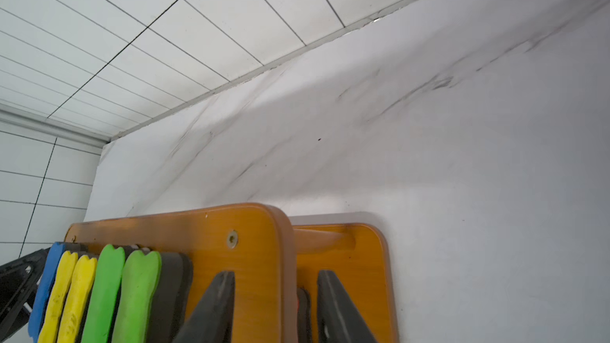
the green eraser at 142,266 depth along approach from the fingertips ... 3 cm.
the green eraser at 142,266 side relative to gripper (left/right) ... Left.
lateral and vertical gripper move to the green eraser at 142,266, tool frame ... 7 cm to the left, 3 cm down.
